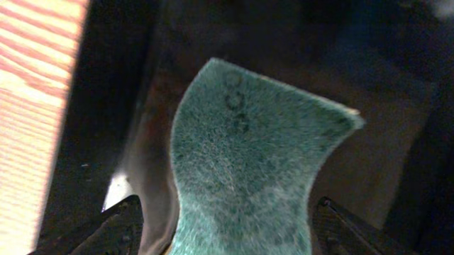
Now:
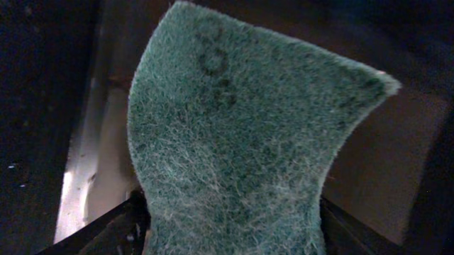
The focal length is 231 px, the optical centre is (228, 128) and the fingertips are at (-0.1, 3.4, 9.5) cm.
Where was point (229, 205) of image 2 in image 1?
[241, 201]
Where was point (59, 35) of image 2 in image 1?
[120, 70]
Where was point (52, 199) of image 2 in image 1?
[103, 191]
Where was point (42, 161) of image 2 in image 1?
[100, 163]
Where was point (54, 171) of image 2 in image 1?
[107, 171]
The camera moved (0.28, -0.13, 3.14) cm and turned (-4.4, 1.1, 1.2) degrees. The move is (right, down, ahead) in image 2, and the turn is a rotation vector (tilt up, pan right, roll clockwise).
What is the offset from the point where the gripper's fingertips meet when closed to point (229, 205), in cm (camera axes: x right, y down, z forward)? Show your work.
In image 1: (241, 201)
Lens distortion: small
With the camera's turn undone = (241, 201) rotated by (4.4, -1.1, -1.2) degrees = (238, 182)
Shift in y = 182 − 205 = -23 px
Pixels from centre = 182 − 128 = 54 px
Depth = (focal length × move down − pixels from centre × move ahead) ÷ shift = (231 × (-0.13) − 54 × 3.14) ÷ (-23) = (-30.03 − 169.56) ÷ (-23) = -199.59 ÷ (-23) = 8.7 cm
Right of the camera = (x − centre x) × depth ÷ focal length = (229 − 228) × 8.7 ÷ 231 = 0.0 cm
Down from the camera = (y − centre y) × depth ÷ focal length = (205 − 128) × 8.7 ÷ 231 = 2.9 cm
From the fingertips = (right, down, depth) − fingertips = (0.0, 2.9, 8.7) − (-0.1, 3.4, 9.5) = (0.1, -0.5, -0.8) cm
Between the fingers? yes
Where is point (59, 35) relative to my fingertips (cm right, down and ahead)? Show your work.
In image 1: (120, 70)
Lens distortion: small
With the camera's turn undone = (120, 70) rotated by (4.4, -1.1, -1.2) degrees = (111, 53)
Shift in x = 111 − 59 = 52 px
Pixels from centre = 111 − 228 = -117 px
Depth = (focal length × move right − pixels from centre × move ahead) ÷ shift = (231 × 0.28 − (-117) × 3.14) ÷ 52 = (64.68 − (-367.38)) ÷ 52 = 432.06 ÷ 52 = 8.3 cm
Right of the camera = (x − centre x) × depth ÷ focal length = (59 − 228) × 8.3 ÷ 231 = -6.1 cm
Down from the camera = (y − centre y) × depth ÷ focal length = (35 − 128) × 8.3 ÷ 231 = -3.3 cm
From the fingertips = (right, down, depth) − fingertips = (-6.1, -3.3, 8.3) − (-0.1, 3.4, 9.5) = (-6.0, -6.7, -1.2) cm
Between the fingers? no
